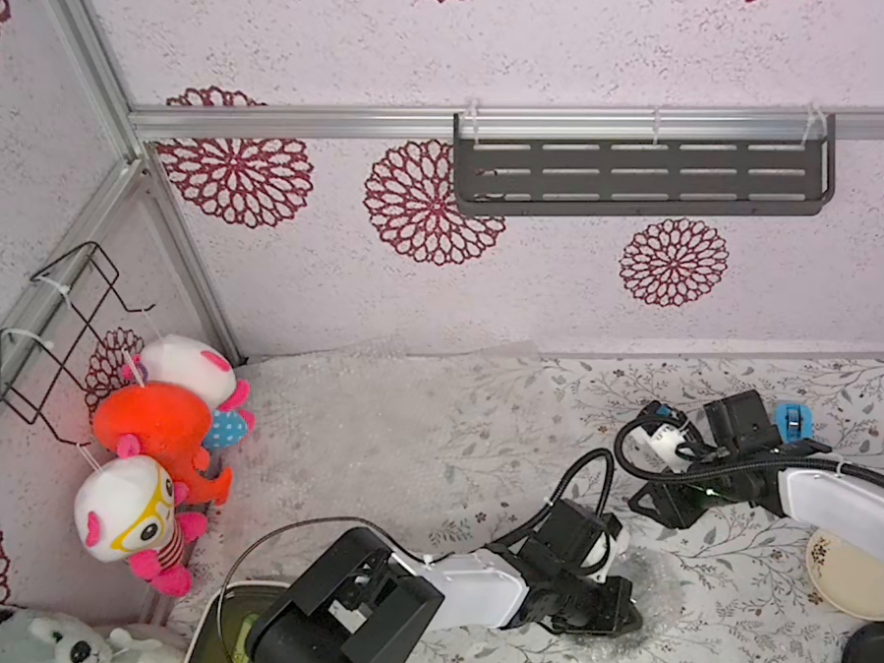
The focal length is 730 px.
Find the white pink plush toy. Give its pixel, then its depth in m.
(193, 364), 0.961 m
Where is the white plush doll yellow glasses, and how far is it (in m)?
(125, 509), 0.814 m
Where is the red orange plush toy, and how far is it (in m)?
(161, 422), 0.898 m
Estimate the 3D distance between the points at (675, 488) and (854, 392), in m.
0.51
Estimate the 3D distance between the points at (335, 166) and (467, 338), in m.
0.36
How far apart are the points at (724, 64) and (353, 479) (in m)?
0.75
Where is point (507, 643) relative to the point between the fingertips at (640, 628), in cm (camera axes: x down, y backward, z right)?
2.1, -0.3, -16.8
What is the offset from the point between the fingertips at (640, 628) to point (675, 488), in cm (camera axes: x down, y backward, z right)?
-18.1, 6.1, 3.3
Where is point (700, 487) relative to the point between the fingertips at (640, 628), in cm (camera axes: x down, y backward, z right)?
-18.4, 7.6, 6.0
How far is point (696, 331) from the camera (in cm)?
125.9
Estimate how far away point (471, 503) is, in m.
1.06
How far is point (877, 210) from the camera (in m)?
1.08
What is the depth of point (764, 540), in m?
1.02
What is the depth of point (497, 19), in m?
0.87
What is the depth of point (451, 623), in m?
0.62
